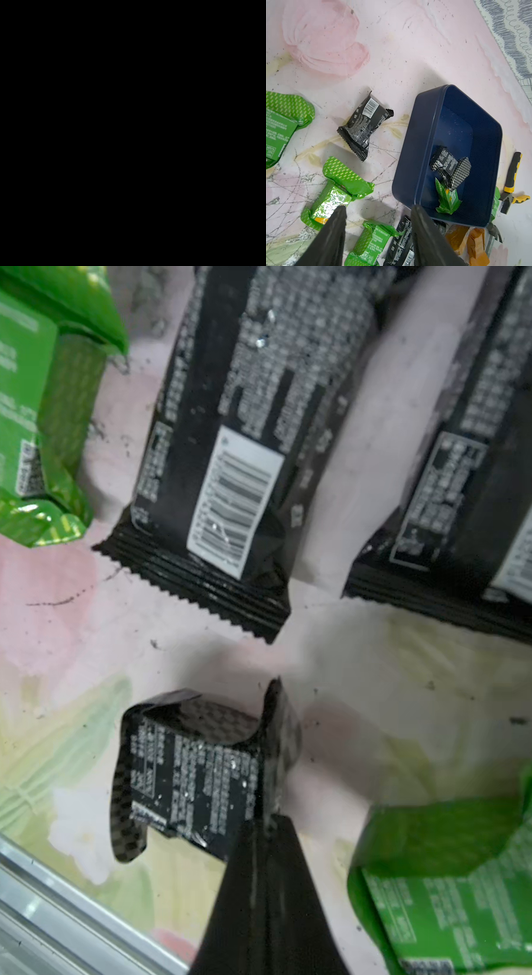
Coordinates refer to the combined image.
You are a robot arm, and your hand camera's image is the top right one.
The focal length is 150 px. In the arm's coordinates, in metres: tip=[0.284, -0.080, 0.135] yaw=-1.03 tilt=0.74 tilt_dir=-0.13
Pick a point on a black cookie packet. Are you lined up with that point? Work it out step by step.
Black cookie packet: at (448, 164)
Spot straight below the gripper: (339, 181)
Offset right in the image ≈ 0.197 m
Offset up in the image ≈ 0.006 m
Image right, in the arm's axes = (cos(yaw), sin(yaw)) = (cos(-1.03), sin(-1.03)) = (0.515, -0.857)
Image up, in the arm's axes = (-sin(yaw), cos(yaw)) = (0.857, 0.515)
Move = offset right × image right + offset up × image up = 0.197 × (0.515, -0.857) + 0.006 × (0.857, 0.515) = (0.107, -0.166) m
New position = tip + move = (0.284, -0.080) + (0.107, -0.166) = (0.391, -0.246) m
Distance to move = √(0.107² + (-0.166)²) = 0.197 m
Lined up (within 0.02 m)? 0.197 ≥ 0.02, so no
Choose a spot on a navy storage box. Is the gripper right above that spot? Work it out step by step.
Navy storage box: at (457, 129)
Spot straight below the gripper: (339, 181)
Offset right in the image ≈ 0.253 m
Offset up in the image ≈ 0.070 m
Image right, in the arm's axes = (cos(yaw), sin(yaw)) = (cos(-1.03), sin(-1.03)) = (0.515, -0.857)
Image up, in the arm's axes = (-sin(yaw), cos(yaw)) = (0.857, 0.515)
Move = offset right × image right + offset up × image up = 0.253 × (0.515, -0.857) + 0.070 × (0.857, 0.515) = (0.190, -0.181) m
New position = tip + move = (0.284, -0.080) + (0.190, -0.181) = (0.474, -0.261) m
Distance to move = √(0.190² + (-0.181)²) = 0.262 m
Lined up (within 0.02 m)? 0.262 ≥ 0.02, so no
